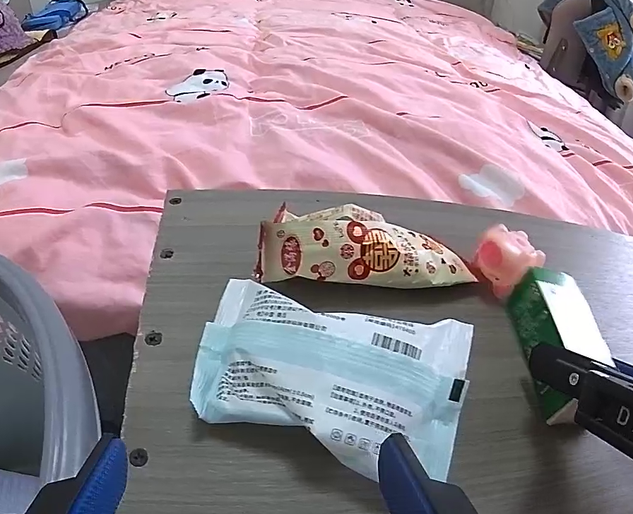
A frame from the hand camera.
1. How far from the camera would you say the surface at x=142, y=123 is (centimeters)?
48.7 centimeters.
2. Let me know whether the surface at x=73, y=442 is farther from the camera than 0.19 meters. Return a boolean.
False
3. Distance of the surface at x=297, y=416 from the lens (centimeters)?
Roughly 14.4 centimeters from the viewpoint.
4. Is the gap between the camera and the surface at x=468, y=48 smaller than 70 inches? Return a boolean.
True
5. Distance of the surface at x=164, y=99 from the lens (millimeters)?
Roughly 548 millimeters.
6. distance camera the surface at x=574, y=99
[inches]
It's 42.3 inches away.
